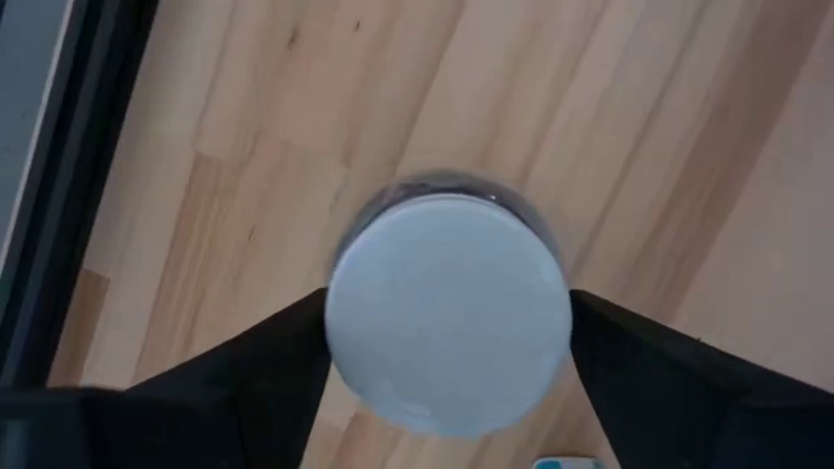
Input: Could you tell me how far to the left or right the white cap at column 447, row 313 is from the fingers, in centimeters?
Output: left 0.5
